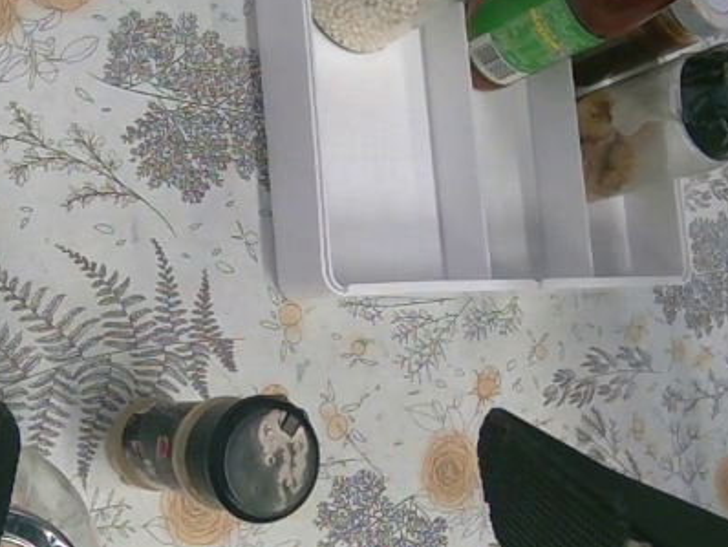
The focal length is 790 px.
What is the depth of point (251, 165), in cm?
38.1
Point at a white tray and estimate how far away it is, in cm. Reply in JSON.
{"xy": [421, 165], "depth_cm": 42.8}
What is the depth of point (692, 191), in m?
0.55
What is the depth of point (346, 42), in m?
0.40
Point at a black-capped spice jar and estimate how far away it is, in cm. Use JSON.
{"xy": [222, 449], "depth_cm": 24.6}
